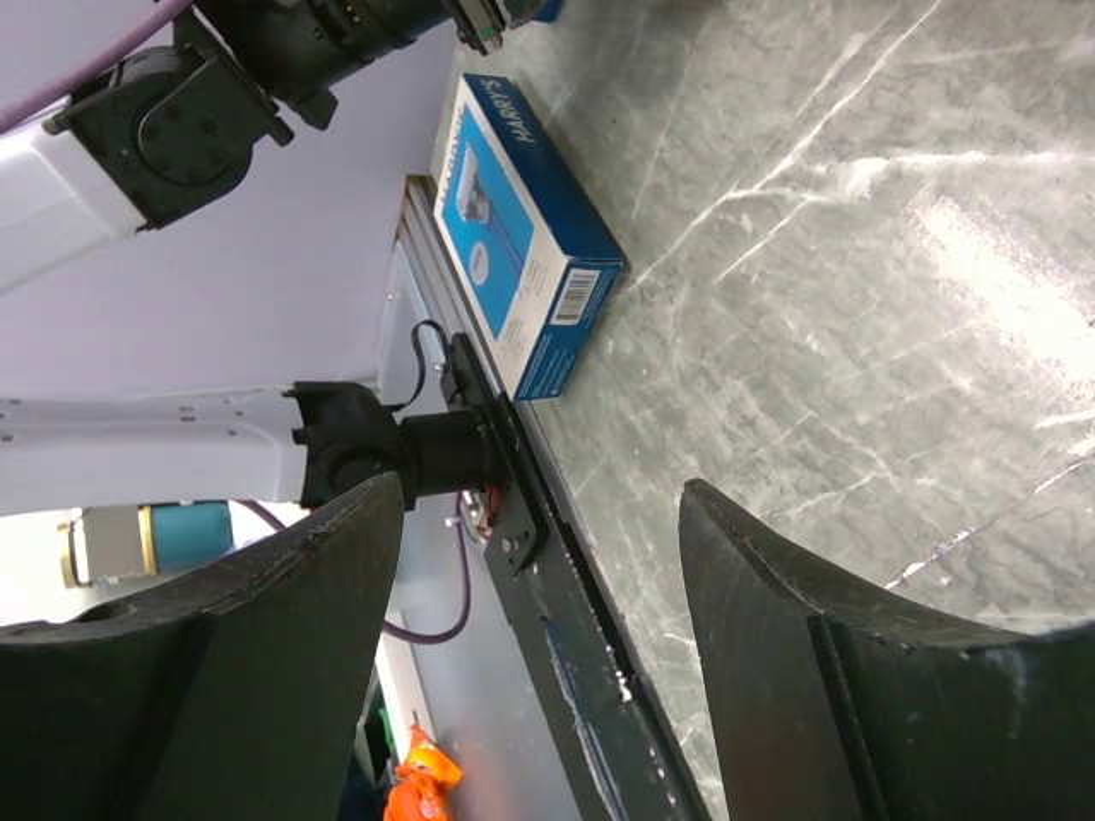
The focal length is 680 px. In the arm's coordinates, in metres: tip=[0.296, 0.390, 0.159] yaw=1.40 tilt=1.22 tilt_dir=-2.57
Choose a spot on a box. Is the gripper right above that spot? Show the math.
Box: at (538, 257)
Where the gripper would land: (937, 440)
Gap right in the picture ≈ -0.204 m
Gap up in the picture ≈ 0.074 m
Picture right, in the arm's axes = (cos(yaw), sin(yaw)) = (cos(1.40), sin(1.40)) = (0.170, 0.985)
Picture up, in the arm's axes = (-sin(yaw), cos(yaw)) = (-0.985, 0.170)
Move = gap right × picture right + gap up × picture up = -0.204 × (0.170, 0.985) + 0.074 × (-0.985, 0.170) = (-0.108, -0.188) m
Target = tip + move = (0.296, 0.390) + (-0.108, -0.188) = (0.188, 0.202) m
Length of the move = √((-0.108)² + (-0.188)²) = 0.217 m
Lined up (within 0.02 m)? 0.217 ≥ 0.02, so no
